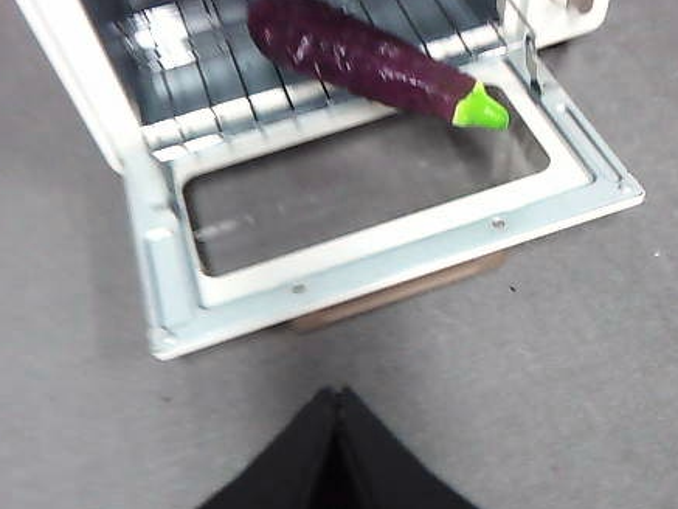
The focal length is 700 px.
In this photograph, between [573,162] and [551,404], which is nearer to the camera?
[551,404]

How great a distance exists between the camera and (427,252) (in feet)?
1.32

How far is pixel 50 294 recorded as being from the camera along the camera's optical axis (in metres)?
0.47

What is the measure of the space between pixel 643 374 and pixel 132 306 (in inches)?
12.22

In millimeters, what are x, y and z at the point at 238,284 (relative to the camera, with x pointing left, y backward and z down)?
(58, -402, 17)

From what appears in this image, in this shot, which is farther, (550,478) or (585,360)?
(585,360)

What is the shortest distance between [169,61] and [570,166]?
0.29 metres

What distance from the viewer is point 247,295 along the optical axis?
39.6cm

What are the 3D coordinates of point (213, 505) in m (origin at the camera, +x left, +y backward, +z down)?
(0.016, -0.088, 0.031)

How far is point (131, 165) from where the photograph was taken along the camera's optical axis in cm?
47.6

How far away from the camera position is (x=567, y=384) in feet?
1.30

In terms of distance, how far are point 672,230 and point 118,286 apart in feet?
1.17

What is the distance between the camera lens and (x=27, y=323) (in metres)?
0.45

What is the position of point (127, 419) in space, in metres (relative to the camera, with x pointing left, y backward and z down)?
(0.124, -0.411, 0.097)

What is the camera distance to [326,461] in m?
0.10

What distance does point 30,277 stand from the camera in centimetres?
47.4

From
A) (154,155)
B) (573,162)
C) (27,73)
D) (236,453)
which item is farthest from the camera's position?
(27,73)

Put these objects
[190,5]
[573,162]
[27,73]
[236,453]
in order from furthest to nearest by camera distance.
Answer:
[27,73]
[190,5]
[573,162]
[236,453]

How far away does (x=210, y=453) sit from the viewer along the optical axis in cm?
39.4

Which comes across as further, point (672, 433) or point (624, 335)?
point (624, 335)

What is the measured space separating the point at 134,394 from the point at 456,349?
0.19 meters

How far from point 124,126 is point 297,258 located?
14.6 centimetres

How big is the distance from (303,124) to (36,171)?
8.24 inches
